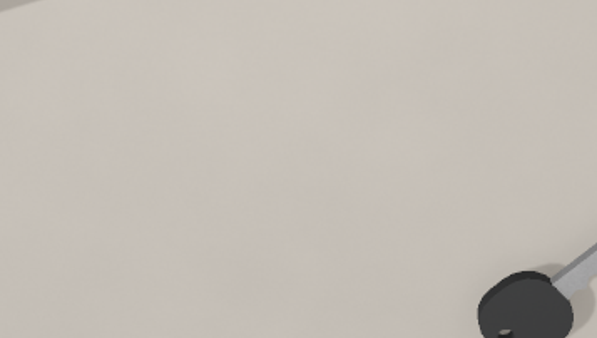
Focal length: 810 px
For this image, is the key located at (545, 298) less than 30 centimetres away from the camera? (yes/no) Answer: yes
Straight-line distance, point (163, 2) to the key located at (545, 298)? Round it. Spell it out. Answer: eleven centimetres
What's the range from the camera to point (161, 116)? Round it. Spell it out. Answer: eighteen centimetres
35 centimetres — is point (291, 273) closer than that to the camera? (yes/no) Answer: yes
